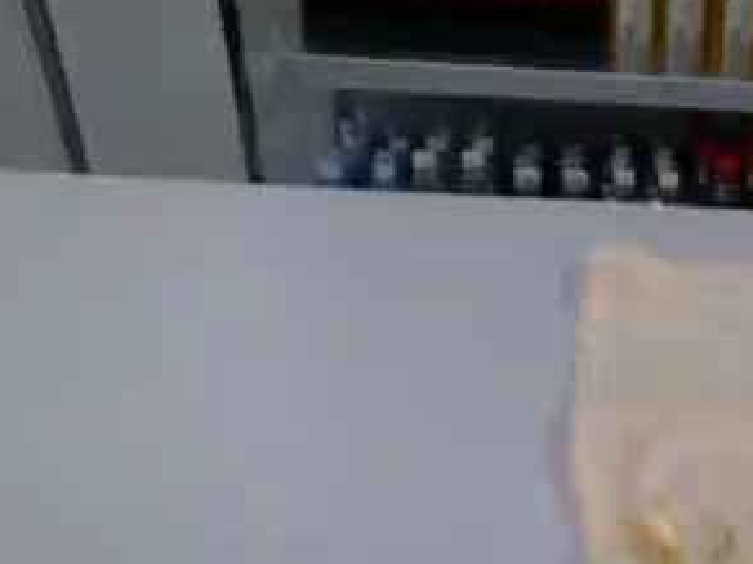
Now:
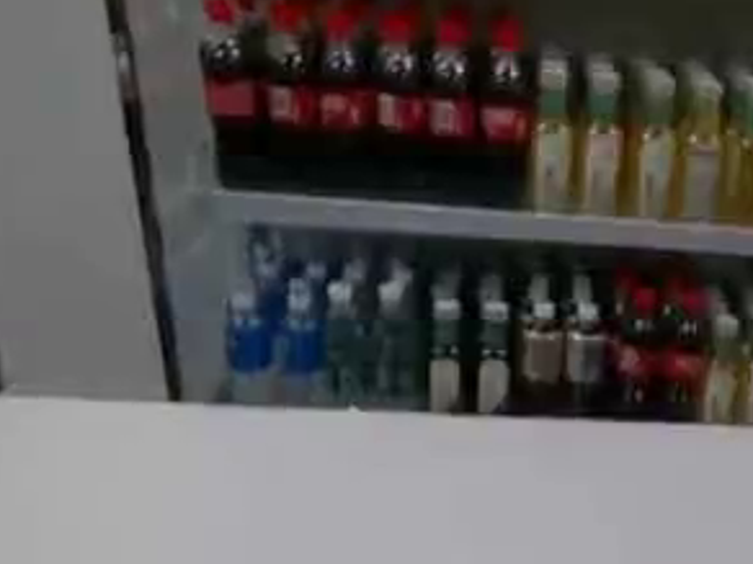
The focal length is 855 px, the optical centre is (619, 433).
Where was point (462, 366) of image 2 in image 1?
hidden
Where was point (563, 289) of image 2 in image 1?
[645, 158]
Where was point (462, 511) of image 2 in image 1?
[542, 268]
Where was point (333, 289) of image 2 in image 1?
[418, 157]
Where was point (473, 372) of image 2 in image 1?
hidden
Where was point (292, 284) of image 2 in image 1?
[377, 155]
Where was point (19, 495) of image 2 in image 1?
[128, 245]
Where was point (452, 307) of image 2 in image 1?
[533, 175]
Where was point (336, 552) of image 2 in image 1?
[420, 292]
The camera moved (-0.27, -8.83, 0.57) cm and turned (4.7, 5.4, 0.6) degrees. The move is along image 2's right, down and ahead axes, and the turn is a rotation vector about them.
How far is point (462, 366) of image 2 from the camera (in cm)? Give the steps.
In image 1: hidden, so can't triangulate
Depth ≈ 131.3 cm
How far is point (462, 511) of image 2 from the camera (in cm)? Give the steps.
In image 1: (542, 268)
Lens distortion: small
Without the rotation = (542, 268) rotated by (-4.7, -5.4, -0.6) degrees = (460, 339)
Shift in y = 339 - 511 = -172 px
Pixels from centre = 339 - 433 = -94 px
Depth = (focal length * move down - pixels from centre * move ahead) / shift = (855 * (-8.83) - (-94) * 0.57) / (-172) = (-7549.65 - (-53.58)) / (-172) = -7496.07 / (-172) = 43.6 cm
